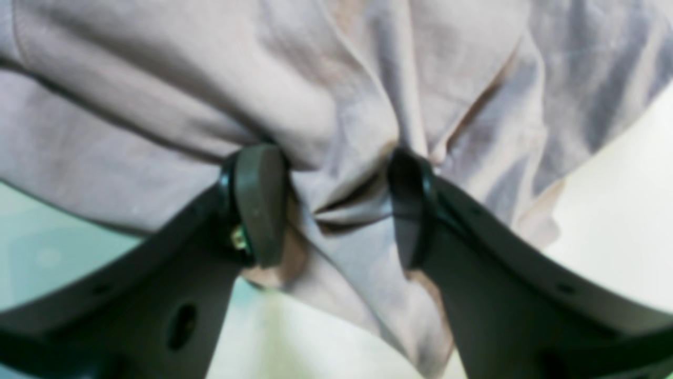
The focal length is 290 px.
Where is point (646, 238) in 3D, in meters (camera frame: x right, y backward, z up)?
(0.140, -0.129, -0.022)

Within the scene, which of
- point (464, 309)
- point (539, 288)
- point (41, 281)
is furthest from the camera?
point (41, 281)

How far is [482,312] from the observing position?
2.73 inches

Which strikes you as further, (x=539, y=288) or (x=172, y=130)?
(x=172, y=130)

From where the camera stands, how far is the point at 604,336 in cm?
4.5

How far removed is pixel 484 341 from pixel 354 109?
0.259 feet

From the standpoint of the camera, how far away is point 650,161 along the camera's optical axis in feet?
0.395

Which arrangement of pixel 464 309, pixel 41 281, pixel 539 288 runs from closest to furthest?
pixel 539 288 → pixel 464 309 → pixel 41 281

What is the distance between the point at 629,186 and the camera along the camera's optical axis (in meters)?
0.121

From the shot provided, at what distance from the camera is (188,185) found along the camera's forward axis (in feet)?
0.339

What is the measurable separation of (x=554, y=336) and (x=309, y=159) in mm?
81

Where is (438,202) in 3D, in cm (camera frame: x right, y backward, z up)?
(2.9, -8.3, -0.4)

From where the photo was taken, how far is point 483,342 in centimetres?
7.0

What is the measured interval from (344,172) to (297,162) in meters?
0.018

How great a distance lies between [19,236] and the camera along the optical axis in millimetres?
106

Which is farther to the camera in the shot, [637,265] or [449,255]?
[637,265]

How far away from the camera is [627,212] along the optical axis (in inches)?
4.88

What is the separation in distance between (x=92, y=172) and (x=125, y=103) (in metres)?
0.027

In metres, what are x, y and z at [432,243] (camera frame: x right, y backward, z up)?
(0.028, -0.086, -0.016)

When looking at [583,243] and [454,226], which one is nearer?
[454,226]

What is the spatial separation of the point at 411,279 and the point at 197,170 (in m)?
0.087

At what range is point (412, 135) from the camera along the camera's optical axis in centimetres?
10.9

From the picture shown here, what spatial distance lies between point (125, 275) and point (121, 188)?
58 mm
